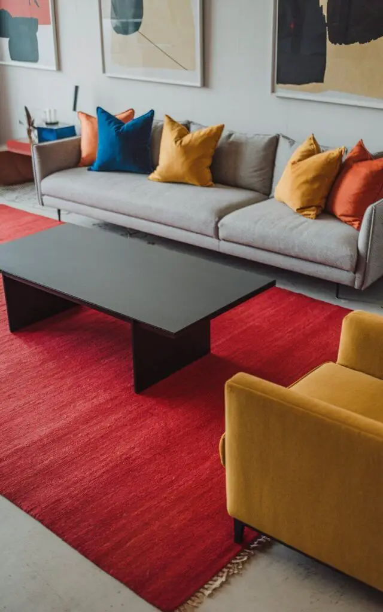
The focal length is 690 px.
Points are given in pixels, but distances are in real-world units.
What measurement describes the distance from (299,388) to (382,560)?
2.19 ft

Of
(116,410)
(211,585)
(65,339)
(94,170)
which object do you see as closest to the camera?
(211,585)

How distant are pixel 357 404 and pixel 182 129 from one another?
3144 millimetres

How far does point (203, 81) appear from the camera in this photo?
5.24 m

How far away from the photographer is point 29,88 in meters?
6.71

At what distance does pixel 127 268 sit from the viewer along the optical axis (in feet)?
11.7

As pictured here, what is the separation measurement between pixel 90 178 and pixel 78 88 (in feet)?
4.82

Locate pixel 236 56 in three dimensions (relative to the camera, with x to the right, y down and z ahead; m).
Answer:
(0.32, -1.79, 4.98)

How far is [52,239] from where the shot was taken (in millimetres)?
3953

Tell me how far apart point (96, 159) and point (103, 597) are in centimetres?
390

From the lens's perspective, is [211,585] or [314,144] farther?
[314,144]

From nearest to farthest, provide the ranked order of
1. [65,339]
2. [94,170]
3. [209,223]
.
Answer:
[65,339]
[209,223]
[94,170]

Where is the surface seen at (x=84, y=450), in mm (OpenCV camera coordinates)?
(-435, 585, 2811)

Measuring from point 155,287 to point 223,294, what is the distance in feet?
1.12

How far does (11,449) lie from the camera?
2.82 m

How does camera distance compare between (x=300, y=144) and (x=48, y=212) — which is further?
(x=48, y=212)

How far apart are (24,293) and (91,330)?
417 mm

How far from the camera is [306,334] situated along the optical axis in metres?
3.68

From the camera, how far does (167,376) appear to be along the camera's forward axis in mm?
3336

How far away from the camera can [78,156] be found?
5.55 meters

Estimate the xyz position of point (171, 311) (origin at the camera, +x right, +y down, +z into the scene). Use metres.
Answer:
(-0.09, 0.02, 3.04)

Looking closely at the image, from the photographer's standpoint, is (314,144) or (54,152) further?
(54,152)

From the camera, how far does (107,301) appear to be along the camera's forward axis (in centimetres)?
316
